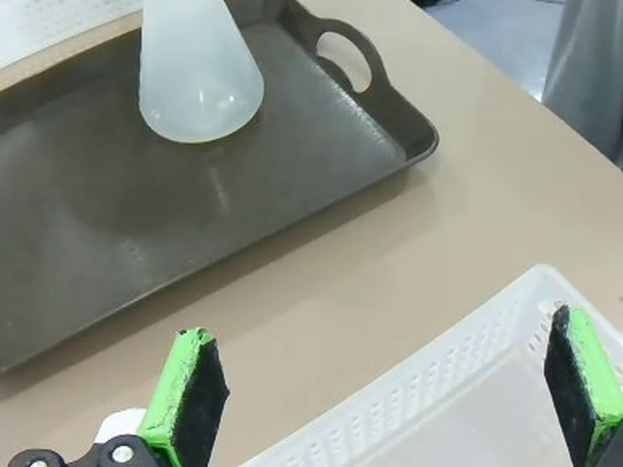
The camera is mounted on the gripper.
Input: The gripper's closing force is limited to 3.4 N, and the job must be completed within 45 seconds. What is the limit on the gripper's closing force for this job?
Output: 3.4 N
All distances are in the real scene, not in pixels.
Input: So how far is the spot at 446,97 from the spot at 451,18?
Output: 1748 mm.
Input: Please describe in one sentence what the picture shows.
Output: A gripper with two green and black fingertips is positioned above a beige surface that holds a dark tray with a translucent, pale, tapered object on it and a white perforated plastic basket.
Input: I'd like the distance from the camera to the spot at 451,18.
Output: 2041 mm.
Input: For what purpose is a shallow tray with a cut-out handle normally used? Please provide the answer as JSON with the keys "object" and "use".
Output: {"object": "tray with a cut-out handle", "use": "carrying or holding items"}
